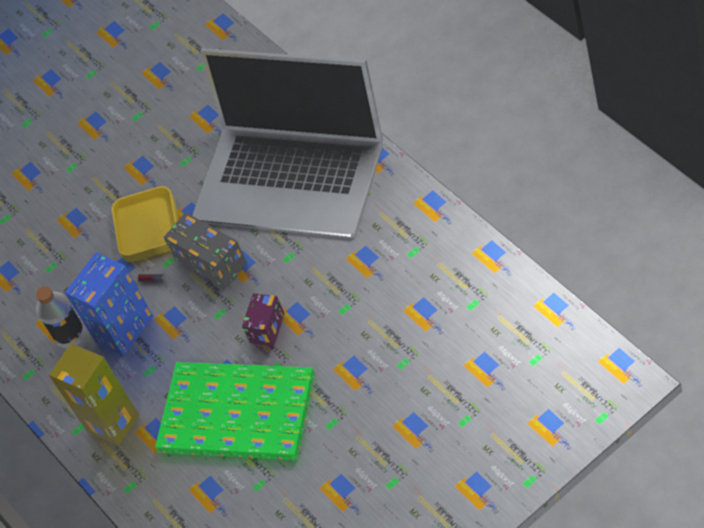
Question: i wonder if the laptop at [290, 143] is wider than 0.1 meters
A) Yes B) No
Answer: A)

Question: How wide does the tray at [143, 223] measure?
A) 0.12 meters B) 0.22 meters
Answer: A)

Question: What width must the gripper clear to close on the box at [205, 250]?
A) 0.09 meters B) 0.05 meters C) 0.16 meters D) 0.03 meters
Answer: A)

